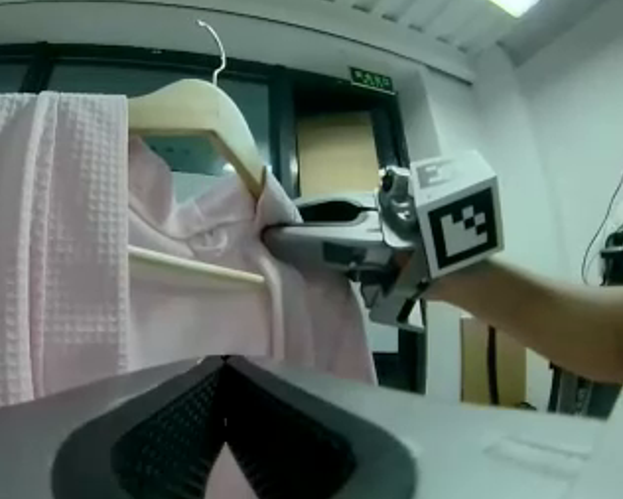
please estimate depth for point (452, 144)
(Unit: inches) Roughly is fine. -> Somewhere near 78in.
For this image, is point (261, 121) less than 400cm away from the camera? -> yes
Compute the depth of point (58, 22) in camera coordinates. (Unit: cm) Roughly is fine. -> Around 103cm.
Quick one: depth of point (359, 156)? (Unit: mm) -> Somewhere near 2078mm.
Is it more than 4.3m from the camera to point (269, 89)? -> no
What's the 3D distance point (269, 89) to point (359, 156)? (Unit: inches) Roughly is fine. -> approx 31in
